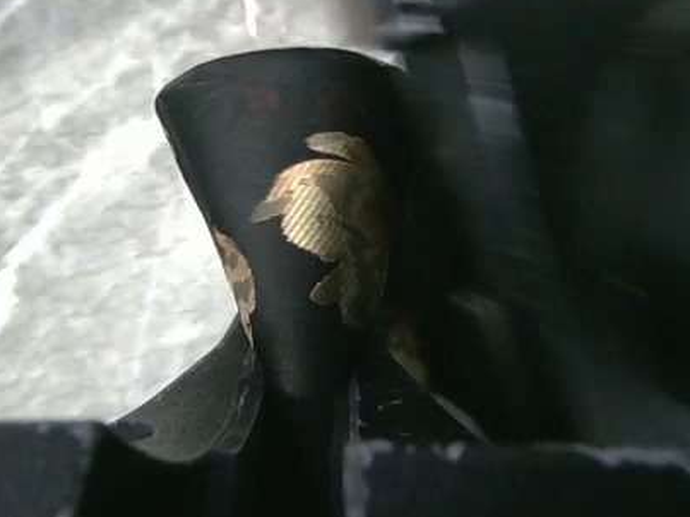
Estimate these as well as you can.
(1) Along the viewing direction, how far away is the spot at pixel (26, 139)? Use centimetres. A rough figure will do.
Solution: 24 cm.
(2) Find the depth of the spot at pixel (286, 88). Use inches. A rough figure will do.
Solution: 4 in.
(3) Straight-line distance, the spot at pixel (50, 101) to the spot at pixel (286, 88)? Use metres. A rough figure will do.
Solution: 0.17 m.
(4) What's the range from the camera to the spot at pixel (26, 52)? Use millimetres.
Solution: 237 mm.
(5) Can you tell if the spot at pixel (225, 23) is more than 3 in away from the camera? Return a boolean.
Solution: True
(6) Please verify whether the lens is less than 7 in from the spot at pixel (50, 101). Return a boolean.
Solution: False
